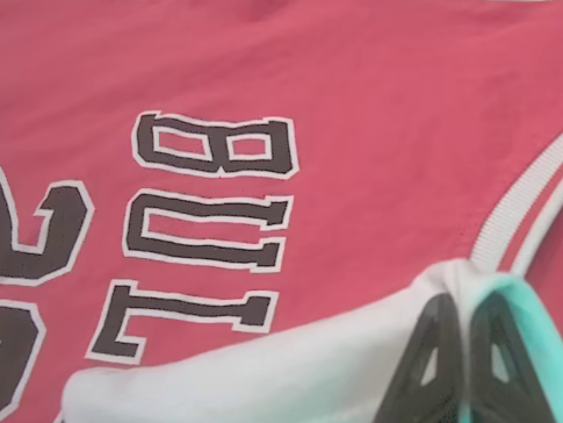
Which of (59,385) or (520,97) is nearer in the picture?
(520,97)

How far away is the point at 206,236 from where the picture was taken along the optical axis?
0.204 meters

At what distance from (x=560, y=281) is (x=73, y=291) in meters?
0.160

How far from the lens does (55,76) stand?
0.284 meters

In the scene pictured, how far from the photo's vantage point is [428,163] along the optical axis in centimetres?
18.2

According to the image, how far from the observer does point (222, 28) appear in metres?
0.258

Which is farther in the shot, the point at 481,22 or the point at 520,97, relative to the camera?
the point at 481,22

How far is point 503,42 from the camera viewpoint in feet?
0.628

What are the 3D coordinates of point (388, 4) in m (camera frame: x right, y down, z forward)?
(0.040, -0.078, 0.220)

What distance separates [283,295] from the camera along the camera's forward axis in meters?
0.179

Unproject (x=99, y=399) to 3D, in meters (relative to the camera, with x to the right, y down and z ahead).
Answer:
(-0.041, 0.044, 0.148)

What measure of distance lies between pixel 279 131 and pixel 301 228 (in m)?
0.042

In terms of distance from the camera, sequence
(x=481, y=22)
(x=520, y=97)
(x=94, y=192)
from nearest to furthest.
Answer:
(x=520, y=97) → (x=481, y=22) → (x=94, y=192)

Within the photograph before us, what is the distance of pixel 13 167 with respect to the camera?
0.261m

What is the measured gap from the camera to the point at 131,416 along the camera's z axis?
14.3cm

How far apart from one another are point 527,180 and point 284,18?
0.418ft

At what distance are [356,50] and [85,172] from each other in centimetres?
11.1

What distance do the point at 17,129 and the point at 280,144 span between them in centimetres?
12.0

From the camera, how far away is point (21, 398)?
0.204 m

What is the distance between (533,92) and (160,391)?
13.8 cm

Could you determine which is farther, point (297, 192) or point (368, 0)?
point (368, 0)

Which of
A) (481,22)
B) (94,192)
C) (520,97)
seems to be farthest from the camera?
(94,192)

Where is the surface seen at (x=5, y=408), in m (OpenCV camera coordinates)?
(-0.084, 0.062, 0.205)
